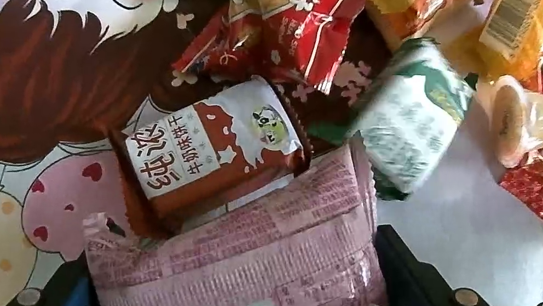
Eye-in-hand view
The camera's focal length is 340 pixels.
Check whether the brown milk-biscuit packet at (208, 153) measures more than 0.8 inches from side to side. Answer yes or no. Yes.
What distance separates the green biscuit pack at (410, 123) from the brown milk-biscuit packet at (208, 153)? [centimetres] About 8.2 centimetres.
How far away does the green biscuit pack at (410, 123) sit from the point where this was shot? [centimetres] About 12.4 centimetres.
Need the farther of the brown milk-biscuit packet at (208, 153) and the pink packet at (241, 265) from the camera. The brown milk-biscuit packet.
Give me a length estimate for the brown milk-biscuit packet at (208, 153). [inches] About 2.5 inches.
